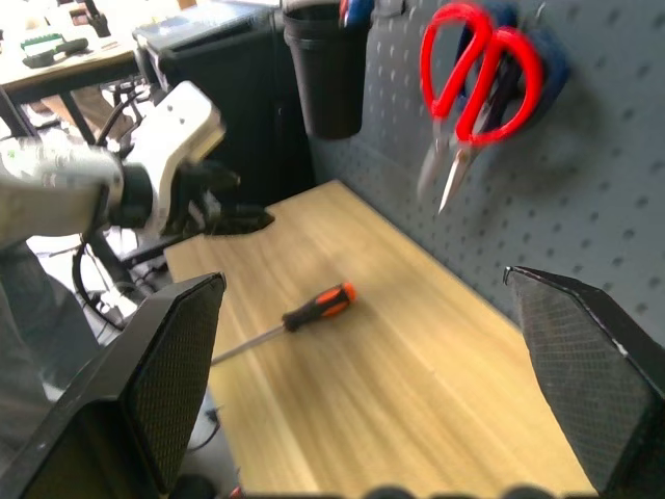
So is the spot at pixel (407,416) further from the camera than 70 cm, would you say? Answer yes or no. No.
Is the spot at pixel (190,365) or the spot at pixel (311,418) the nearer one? Comparing the spot at pixel (190,365) and the spot at pixel (311,418), the smaller distance from the camera belongs to the spot at pixel (190,365).
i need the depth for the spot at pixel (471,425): By my estimate, the spot at pixel (471,425) is 33.0 cm from the camera.
